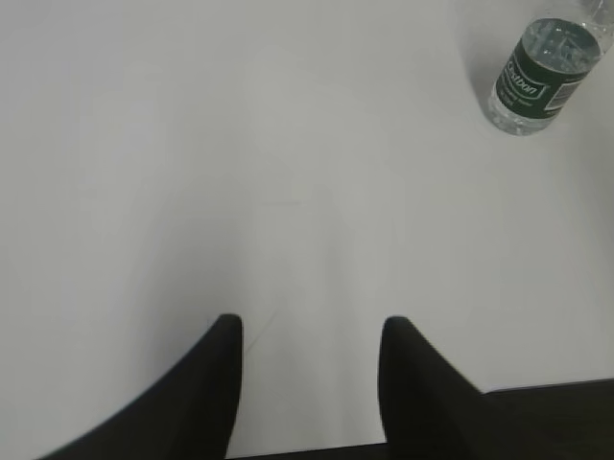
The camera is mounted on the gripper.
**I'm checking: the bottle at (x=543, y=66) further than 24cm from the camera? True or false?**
True.

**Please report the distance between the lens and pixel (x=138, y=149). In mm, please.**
432mm.

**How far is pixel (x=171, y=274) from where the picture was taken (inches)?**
14.3in.

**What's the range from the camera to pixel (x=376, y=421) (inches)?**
12.0in.

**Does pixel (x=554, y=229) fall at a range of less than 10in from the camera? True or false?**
False.

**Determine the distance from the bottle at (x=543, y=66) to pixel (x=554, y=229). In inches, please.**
5.1in.

